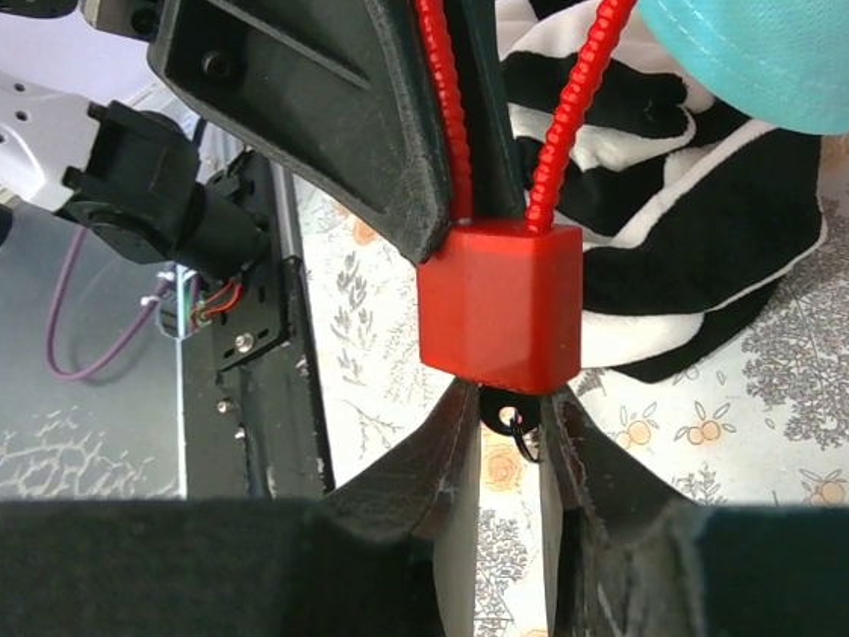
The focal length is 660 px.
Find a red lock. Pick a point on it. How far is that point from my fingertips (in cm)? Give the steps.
Where the fingertips would meet: at (512, 389), depth ≈ 14.9 cm
Red lock: at (498, 282), depth ≈ 12.2 cm
Forward = object depth - fingertip depth = 12.2 - 14.9 = -2.7 cm
Right of the fingertips ≈ -0.2 cm
Down from the fingertips ≈ -2.3 cm
Distance = √(forward² + right² + down²) = √((-2.7)² + (-0.2)² + (-2.3)²) = 3.6 cm
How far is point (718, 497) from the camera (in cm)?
31.5
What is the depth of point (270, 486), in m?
0.441
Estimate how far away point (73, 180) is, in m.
0.396
